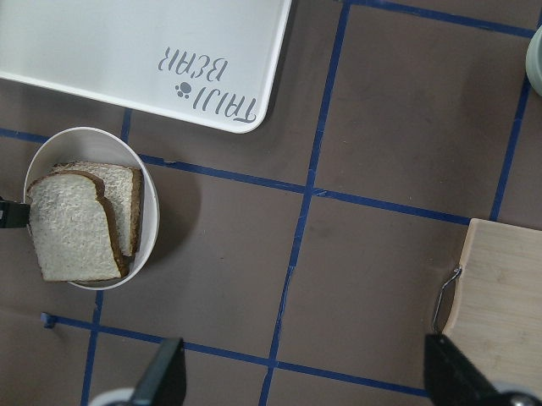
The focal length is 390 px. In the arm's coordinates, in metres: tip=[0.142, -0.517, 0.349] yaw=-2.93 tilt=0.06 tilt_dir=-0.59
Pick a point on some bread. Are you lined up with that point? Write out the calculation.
Bread: at (72, 216)
Where the gripper would land: (293, 233)
Offset right in the image: about -0.266 m
Offset up in the image: about 0.030 m
Image right, in the arm's axes = (cos(yaw), sin(yaw)) = (cos(-2.93), sin(-2.93)) = (-0.978, -0.210)
Image up, in the arm's axes = (-sin(yaw), cos(yaw)) = (0.210, -0.978)
Move = offset right * image right + offset up * image up = -0.266 * (-0.978, -0.210) + 0.030 * (0.210, -0.978) = (0.266, 0.027) m
New position = tip + move = (0.142, -0.517) + (0.266, 0.027) = (0.408, -0.490) m
Length of the move = sqrt(0.266^2 + 0.027^2) = 0.267 m
Lined up (within 0.02 m)? 0.267 >= 0.02, so no
